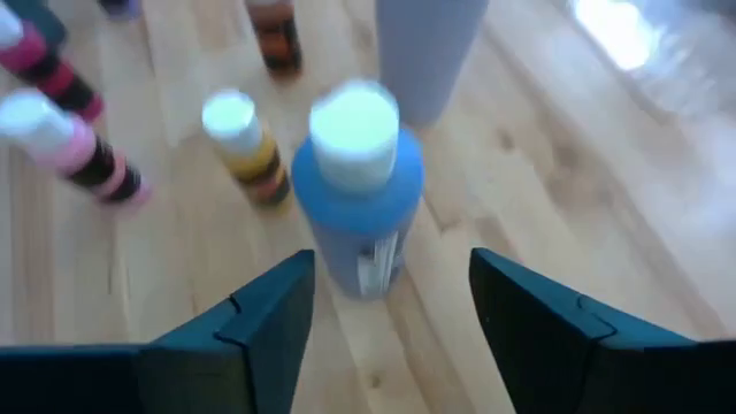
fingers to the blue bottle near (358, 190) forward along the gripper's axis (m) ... 0.008
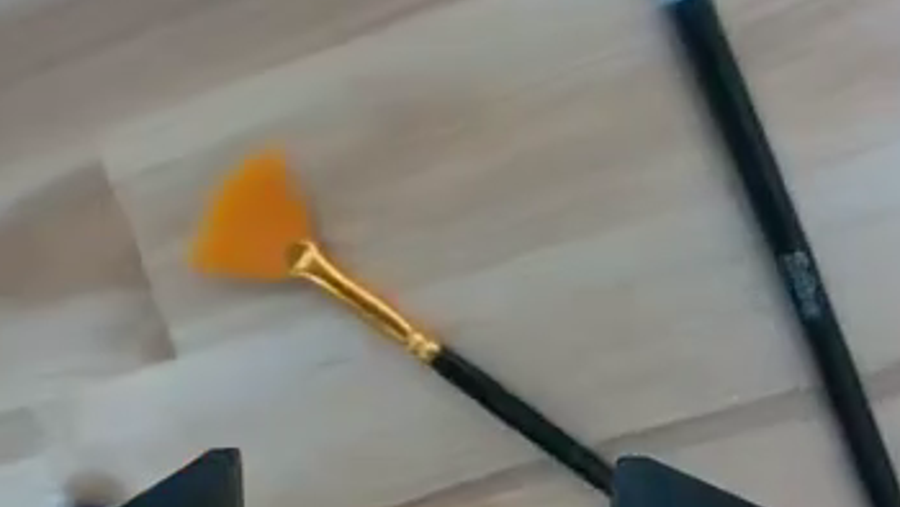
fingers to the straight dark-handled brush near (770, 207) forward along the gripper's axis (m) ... 0.037
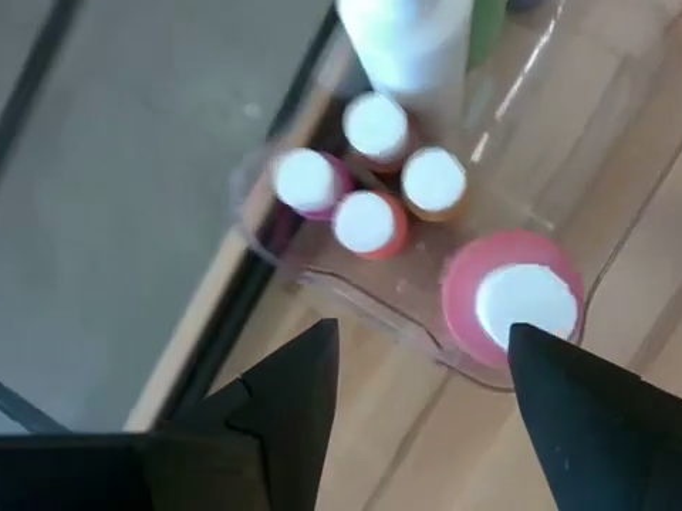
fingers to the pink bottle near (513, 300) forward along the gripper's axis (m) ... 0.026
